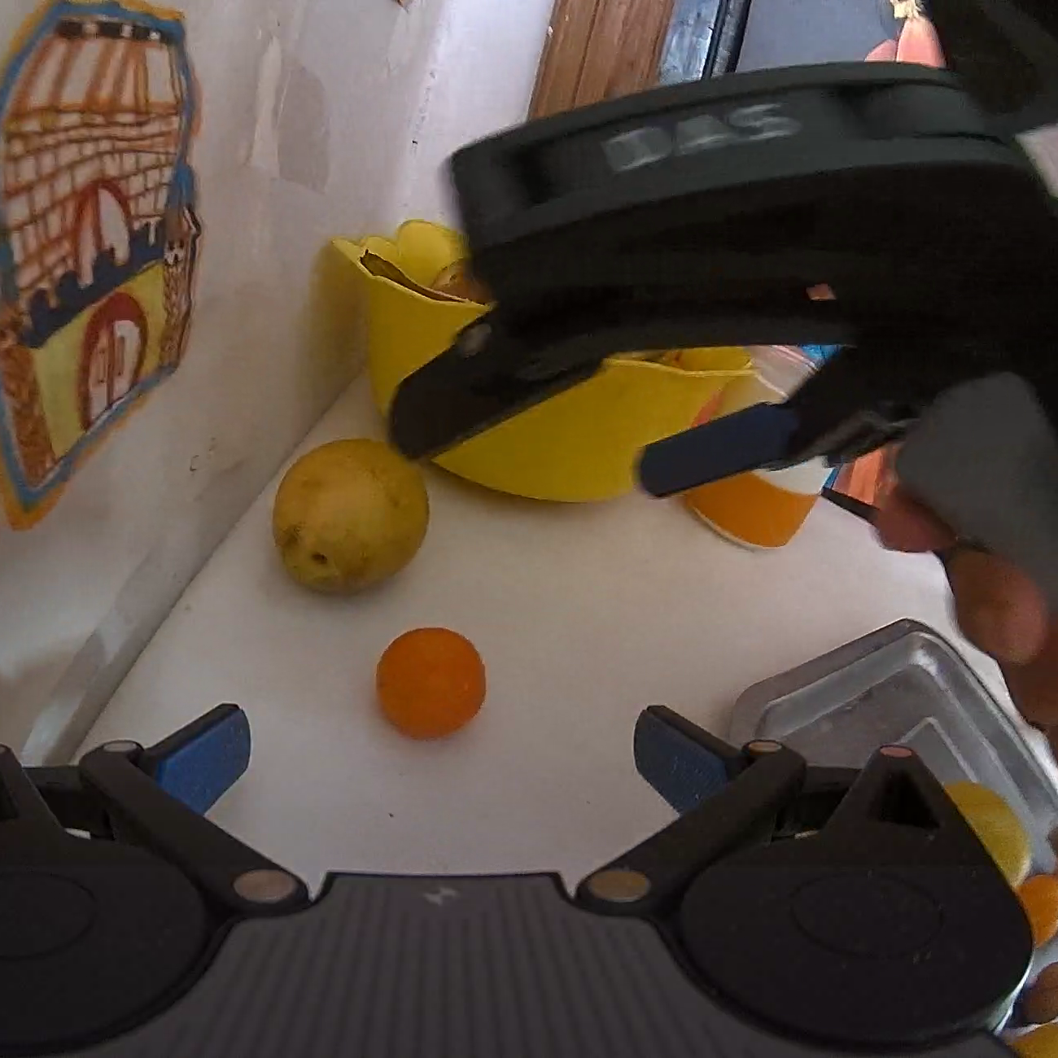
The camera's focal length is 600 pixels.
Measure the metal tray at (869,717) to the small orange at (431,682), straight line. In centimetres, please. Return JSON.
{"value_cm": 20.7}
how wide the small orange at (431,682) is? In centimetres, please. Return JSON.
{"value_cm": 3.2}
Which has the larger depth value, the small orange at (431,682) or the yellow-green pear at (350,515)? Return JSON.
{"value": "yellow-green pear"}
